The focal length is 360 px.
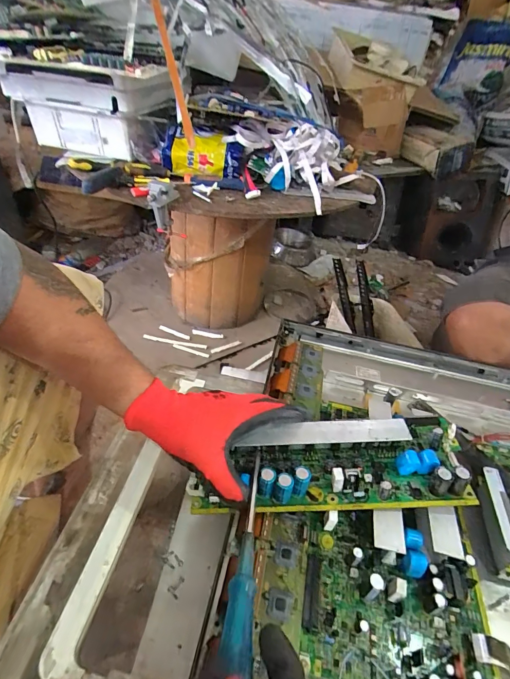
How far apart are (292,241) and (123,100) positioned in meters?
0.957

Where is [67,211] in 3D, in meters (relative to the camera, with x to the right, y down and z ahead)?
(-0.664, -0.458, 1.278)

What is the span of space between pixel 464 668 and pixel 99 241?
58.98 inches

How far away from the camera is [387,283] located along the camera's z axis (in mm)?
1452

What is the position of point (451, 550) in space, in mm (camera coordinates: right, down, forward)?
(197, 211, 371)

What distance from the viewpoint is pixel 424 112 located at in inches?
58.12

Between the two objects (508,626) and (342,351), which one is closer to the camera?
(508,626)

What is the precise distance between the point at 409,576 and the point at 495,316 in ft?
1.381

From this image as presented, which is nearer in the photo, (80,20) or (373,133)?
(80,20)

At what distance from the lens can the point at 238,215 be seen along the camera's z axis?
636mm

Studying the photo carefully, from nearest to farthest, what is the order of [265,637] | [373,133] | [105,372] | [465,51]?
[265,637] → [105,372] → [373,133] → [465,51]

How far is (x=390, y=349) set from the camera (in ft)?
2.080

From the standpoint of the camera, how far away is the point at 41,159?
1.154 m

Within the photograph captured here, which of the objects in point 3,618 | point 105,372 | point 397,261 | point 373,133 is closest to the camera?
point 105,372

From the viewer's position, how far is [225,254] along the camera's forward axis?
93.9 centimetres

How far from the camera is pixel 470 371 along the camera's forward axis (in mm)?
627

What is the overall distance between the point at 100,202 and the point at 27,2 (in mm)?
686

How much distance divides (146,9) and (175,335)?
2.430 ft

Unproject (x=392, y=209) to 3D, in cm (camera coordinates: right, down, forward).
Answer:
(61.5, -58.4, 160.1)

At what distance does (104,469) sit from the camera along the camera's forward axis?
0.457 m

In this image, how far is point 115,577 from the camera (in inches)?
25.42

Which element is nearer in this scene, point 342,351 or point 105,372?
point 105,372

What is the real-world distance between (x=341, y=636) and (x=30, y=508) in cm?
38.4
